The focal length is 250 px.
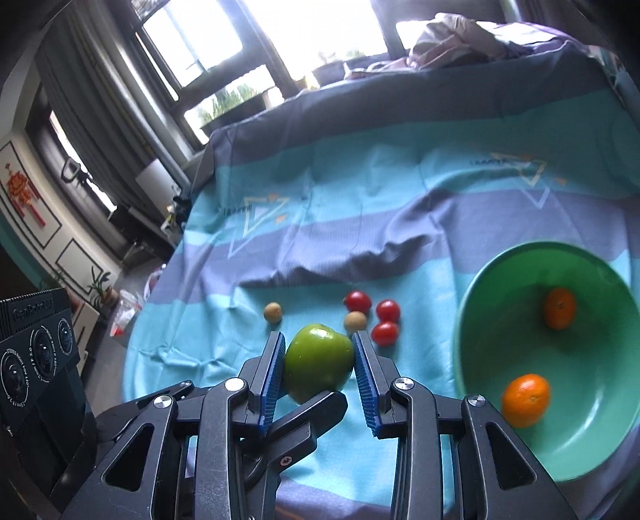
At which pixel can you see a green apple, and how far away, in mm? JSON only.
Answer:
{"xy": [317, 362], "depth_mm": 102}

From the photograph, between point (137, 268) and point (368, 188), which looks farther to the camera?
point (137, 268)

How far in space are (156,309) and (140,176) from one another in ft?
2.91

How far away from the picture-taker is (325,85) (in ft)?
3.39

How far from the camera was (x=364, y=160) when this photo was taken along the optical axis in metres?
0.49

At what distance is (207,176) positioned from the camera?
25.10 inches

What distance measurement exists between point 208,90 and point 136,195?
733mm

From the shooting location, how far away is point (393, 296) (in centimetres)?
28.3

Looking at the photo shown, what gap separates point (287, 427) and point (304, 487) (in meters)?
0.16

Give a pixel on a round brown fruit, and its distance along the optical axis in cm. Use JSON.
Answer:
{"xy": [355, 321], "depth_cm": 26.8}

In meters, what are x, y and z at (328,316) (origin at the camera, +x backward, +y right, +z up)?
(-0.309, 0.012, -0.053)

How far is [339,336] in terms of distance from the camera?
0.365 ft

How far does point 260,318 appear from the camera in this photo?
0.35m

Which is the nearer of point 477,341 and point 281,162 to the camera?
point 477,341

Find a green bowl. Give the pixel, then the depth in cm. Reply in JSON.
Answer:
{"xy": [464, 319], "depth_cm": 15.8}

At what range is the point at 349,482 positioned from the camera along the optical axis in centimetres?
15.6

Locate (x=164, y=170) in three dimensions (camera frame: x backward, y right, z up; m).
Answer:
(-1.002, -0.791, 0.535)

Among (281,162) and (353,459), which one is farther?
(281,162)

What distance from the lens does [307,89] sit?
1.05 meters

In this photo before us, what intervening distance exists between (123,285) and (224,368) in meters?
2.26
